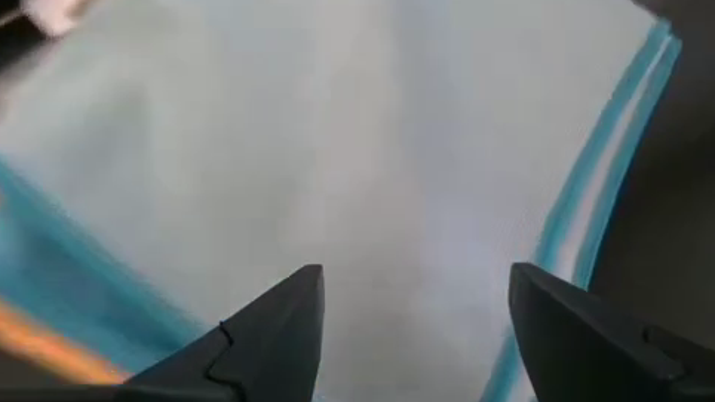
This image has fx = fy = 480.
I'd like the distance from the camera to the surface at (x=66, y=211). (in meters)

I'd estimate 0.136 m.

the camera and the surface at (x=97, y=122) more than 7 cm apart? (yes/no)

Yes

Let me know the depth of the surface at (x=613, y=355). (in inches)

2.6 in from the camera.

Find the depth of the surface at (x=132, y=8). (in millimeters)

I'd say 162 mm.

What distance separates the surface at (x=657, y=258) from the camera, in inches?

Maybe 8.2 in.

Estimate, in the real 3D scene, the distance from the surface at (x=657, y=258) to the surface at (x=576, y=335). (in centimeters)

About 16.6 cm.

